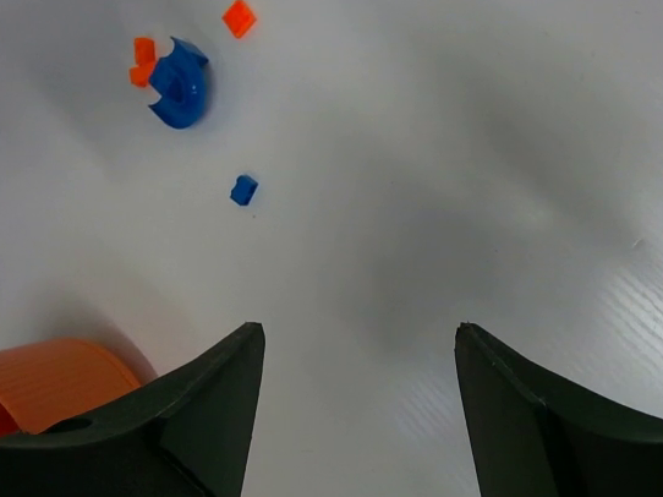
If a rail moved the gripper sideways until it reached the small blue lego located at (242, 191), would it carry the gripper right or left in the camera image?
Left.
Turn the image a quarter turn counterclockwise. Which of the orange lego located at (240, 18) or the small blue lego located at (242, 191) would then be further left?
The orange lego.
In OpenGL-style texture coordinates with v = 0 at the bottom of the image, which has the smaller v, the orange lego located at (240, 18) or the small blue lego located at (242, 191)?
The small blue lego.
